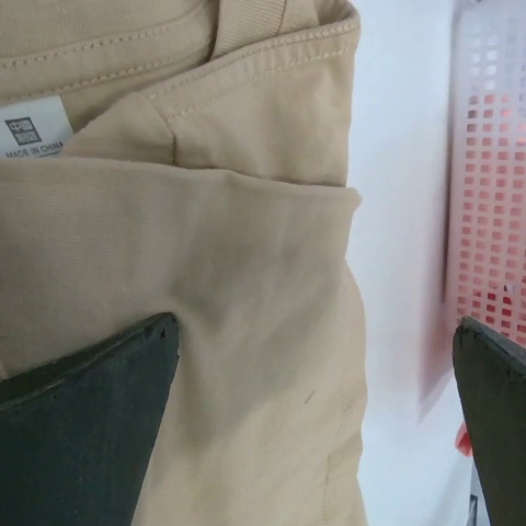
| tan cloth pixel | (143,219) |
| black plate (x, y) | black plate not visible |
